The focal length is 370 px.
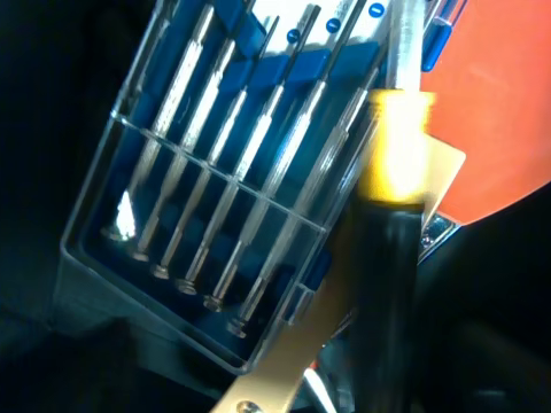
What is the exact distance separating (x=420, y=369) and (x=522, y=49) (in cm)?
10.7

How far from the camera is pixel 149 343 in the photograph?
16.2 cm

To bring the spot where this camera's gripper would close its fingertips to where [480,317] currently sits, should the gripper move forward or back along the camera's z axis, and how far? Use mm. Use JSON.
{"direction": "forward", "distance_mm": 27}

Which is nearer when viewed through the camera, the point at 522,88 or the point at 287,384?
the point at 522,88

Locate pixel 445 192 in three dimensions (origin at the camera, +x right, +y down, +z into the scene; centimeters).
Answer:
(4.6, -0.4, 9.8)

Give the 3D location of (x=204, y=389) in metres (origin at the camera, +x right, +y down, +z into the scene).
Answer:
(-0.030, 0.079, 0.161)

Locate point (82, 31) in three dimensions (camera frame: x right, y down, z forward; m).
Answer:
(-0.067, -0.061, 0.133)

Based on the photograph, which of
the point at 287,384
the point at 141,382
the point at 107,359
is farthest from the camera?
the point at 141,382

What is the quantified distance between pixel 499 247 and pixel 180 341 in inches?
5.02

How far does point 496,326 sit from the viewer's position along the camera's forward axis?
121mm

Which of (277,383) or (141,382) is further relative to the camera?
(141,382)

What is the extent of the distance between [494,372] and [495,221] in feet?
0.178

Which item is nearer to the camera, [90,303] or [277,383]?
[277,383]

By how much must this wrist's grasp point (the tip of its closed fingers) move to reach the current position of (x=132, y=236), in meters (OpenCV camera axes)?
(-0.049, -0.024, 0.023)

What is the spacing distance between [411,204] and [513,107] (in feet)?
0.130

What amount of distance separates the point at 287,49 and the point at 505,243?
90 millimetres

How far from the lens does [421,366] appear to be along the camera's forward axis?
0.130 meters

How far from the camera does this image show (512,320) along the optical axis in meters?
0.118

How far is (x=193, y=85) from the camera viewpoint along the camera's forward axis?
0.107 m

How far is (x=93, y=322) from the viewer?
167 mm

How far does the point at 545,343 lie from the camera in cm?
10.8

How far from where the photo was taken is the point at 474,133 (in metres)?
0.096

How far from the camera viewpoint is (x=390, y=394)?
8.8cm

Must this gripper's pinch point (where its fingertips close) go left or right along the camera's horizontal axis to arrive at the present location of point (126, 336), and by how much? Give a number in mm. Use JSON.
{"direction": "left", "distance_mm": 41}

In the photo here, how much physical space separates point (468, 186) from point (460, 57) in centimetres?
3.4

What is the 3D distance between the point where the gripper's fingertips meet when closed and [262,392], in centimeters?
3.3

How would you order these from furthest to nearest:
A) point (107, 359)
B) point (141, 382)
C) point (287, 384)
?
point (141, 382) → point (287, 384) → point (107, 359)
